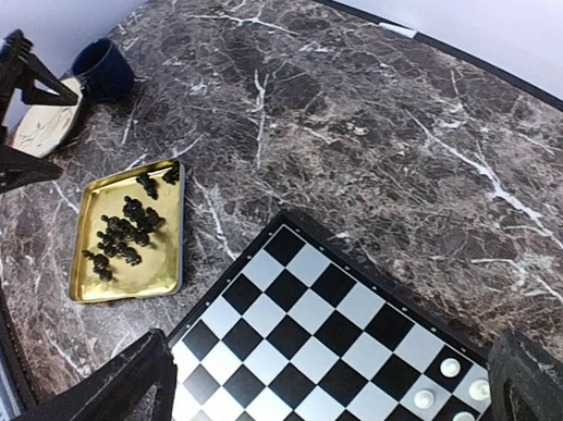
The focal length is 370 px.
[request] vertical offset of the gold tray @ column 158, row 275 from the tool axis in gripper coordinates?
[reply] 188 mm down.
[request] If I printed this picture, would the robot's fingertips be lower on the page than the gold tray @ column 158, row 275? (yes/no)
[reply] Yes.
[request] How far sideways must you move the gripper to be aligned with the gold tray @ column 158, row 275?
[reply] 197 mm left.
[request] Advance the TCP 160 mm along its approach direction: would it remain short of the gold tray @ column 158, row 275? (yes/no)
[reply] Yes.
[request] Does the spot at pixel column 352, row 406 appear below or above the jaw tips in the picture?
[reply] Below.
